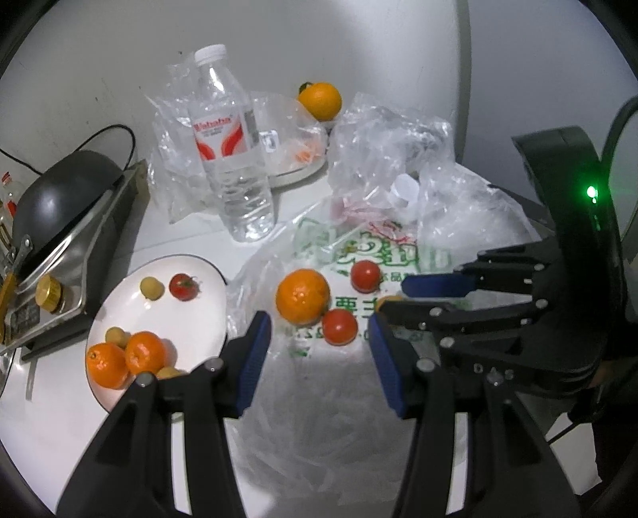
**Question:** In physical terms, which is narrower: the orange at <302, 297> or the red tomato at <339, 324>?
**Answer:** the red tomato

**Question:** In image coordinates, is the white plate at <191, 328> located right or left of the orange at <302, 297>?
**Answer:** left

**Question:** hey, in this photo is the red tomato at <339, 324> on the left or right side of the white plate at <191, 328>?
**Answer:** right

